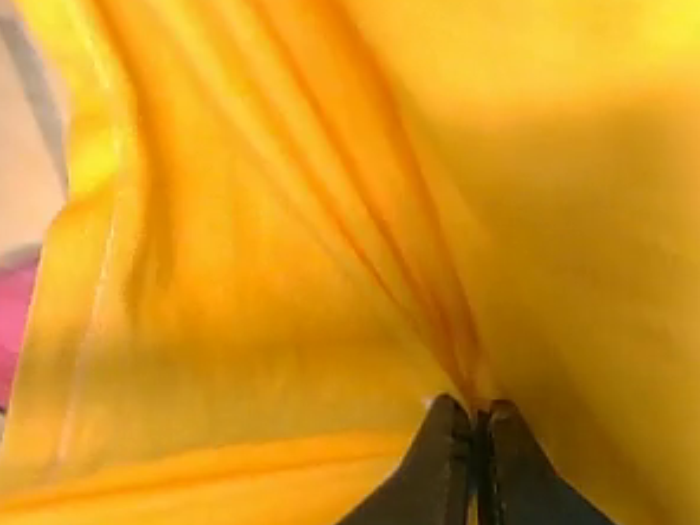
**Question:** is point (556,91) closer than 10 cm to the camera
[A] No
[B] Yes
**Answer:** A

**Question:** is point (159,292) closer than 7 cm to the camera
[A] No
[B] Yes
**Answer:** A

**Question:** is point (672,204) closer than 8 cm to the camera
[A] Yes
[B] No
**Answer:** B

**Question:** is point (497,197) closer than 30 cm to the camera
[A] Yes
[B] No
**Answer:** A

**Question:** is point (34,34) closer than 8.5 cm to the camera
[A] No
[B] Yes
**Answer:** A

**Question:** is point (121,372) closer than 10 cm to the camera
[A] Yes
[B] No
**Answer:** B

